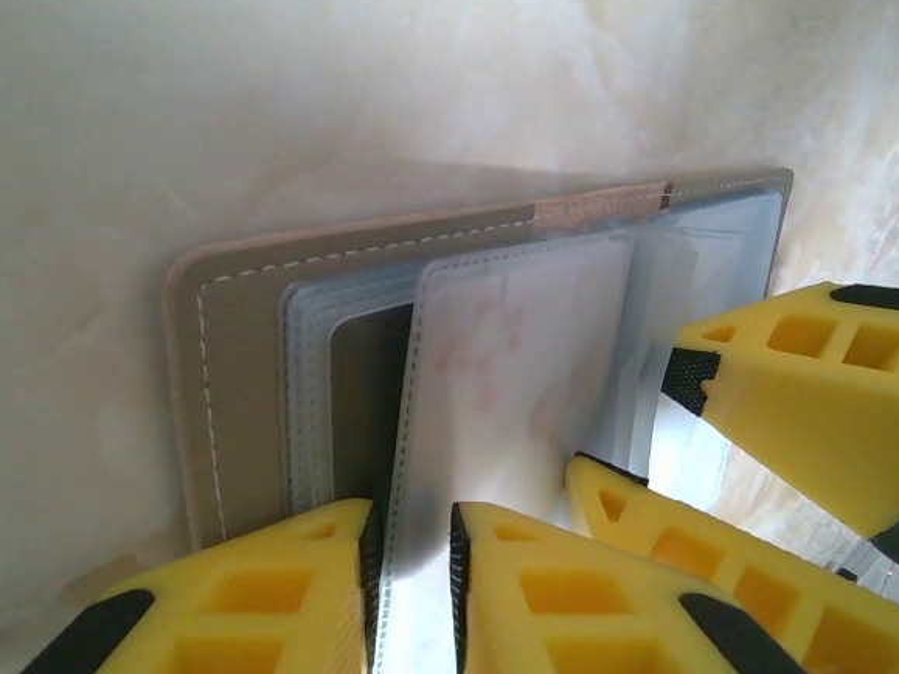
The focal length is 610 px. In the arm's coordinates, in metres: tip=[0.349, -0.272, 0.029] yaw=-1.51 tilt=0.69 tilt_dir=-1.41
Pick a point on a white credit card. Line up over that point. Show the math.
White credit card: at (524, 348)
Going straight down, the gripper lands at: (395, 510)
Error right in the picture ~ 0.029 m
Error up in the picture ~ 0.019 m
Picture right, in the arm's axes = (cos(yaw), sin(yaw)) = (cos(-1.51), sin(-1.51)) = (0.061, -0.998)
Picture up, in the arm's axes = (-sin(yaw), cos(yaw)) = (0.998, 0.061)
Move = error right * picture right + error up * picture up = 0.029 * (0.061, -0.998) + 0.019 * (0.998, 0.061) = (0.021, -0.028) m
New position = tip + move = (0.349, -0.272) + (0.021, -0.028) = (0.370, -0.300) m
Distance to move = sqrt(0.021**2 + (-0.028)**2) = 0.035 m
Lined up already (within 0.02 m)? 0.035 >= 0.02, so no
